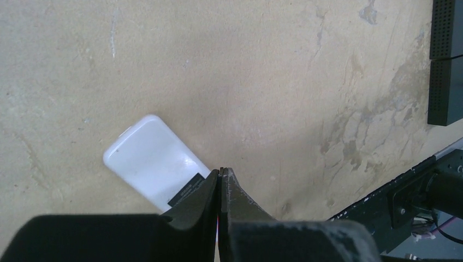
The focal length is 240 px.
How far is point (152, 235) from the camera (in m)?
0.035
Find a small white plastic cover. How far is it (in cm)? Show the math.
Pixel: (150, 158)
Edges: (123, 132), (179, 190)
Span in pixels = sqrt((179 - 123)**2 + (190 - 132)**2) = 81 px
True span ~ 6.6 cm
Distance = focal length * true span / span in pixels = 240 * 6.6 / 81 = 19.6 cm
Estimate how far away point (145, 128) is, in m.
0.181
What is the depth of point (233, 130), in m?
0.232
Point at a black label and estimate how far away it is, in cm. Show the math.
Pixel: (196, 178)
Edges: (171, 206), (201, 176)
Span in pixels = sqrt((201 - 171)**2 + (206 - 176)**2) = 42 px
True span ~ 3.6 cm
Distance = focal length * true span / span in pixels = 240 * 3.6 / 42 = 20.6 cm
